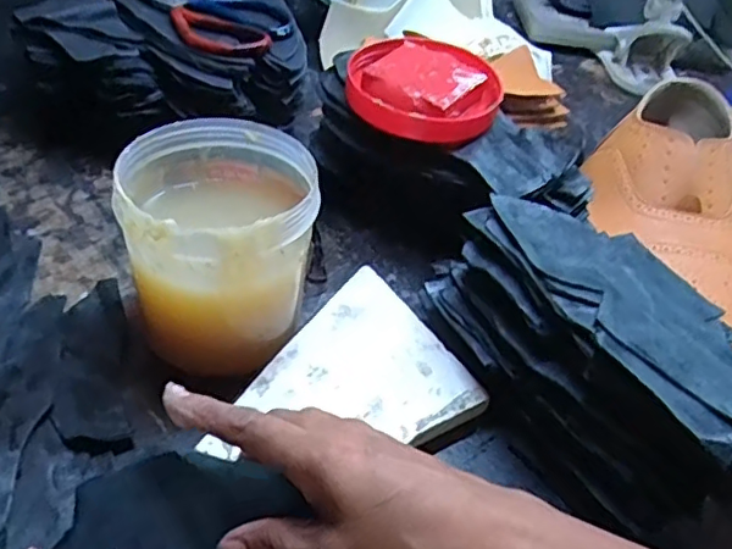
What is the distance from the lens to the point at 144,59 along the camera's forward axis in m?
0.587

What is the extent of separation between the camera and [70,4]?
60.3cm

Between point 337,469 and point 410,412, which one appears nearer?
point 337,469

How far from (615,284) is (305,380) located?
7.79 inches

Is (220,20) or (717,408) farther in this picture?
(220,20)

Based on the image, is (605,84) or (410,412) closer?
(410,412)

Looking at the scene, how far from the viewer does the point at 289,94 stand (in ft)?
1.992

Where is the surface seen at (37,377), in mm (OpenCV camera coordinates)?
(-205, 64, 433)

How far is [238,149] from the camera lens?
46.7 cm

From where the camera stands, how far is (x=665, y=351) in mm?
369

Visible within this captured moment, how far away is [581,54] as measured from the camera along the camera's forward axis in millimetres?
964

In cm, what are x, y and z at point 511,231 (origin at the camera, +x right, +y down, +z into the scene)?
(9.1, -2.7, 43.1)

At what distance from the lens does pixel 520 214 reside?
17.77 inches

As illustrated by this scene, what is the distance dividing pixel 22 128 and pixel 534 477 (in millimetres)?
548

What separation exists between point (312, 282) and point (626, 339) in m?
0.238

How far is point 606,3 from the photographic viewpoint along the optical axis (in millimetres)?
1014

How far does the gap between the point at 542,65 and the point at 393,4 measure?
20.1cm

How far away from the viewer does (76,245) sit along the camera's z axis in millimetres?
540

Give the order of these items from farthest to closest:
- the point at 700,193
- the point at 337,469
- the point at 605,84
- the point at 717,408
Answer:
the point at 605,84 → the point at 700,193 → the point at 717,408 → the point at 337,469

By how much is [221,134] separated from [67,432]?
21.0cm

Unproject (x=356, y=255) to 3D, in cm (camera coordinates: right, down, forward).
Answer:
(-0.8, -1.6, 57.0)

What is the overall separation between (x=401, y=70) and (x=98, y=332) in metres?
0.296

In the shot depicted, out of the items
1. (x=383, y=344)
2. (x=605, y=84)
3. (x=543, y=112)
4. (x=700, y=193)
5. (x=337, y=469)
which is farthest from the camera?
(x=605, y=84)
